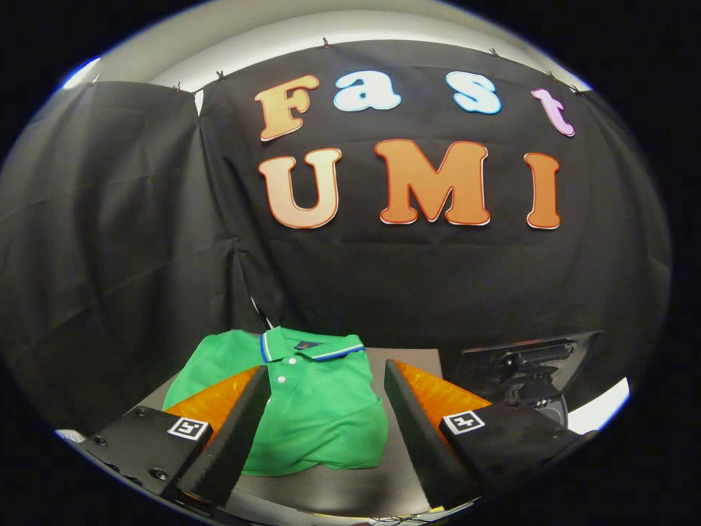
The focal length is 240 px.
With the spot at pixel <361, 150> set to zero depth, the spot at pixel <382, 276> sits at 12.5 cm.
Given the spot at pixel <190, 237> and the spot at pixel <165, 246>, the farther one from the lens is the spot at pixel <190, 237>.
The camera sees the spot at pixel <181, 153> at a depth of 77.2 cm.
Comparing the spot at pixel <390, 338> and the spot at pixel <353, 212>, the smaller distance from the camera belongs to the spot at pixel <353, 212>.
